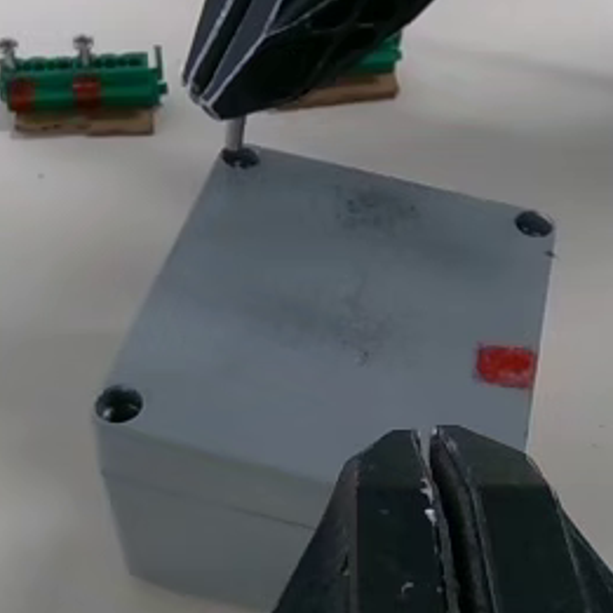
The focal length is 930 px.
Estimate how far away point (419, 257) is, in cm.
18.4
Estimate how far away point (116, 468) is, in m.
0.165
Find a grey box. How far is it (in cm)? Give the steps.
Pixel: (332, 306)
Edges: (124, 347), (524, 439)
Span in pixels = sqrt((524 - 124)^2 + (439 - 347)^2) = 410 px
Real span ≈ 7.2 cm
Depth = focal length * real span / span in pixels = 930 * 7.2 / 410 = 16.3 cm
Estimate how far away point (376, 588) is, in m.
0.066
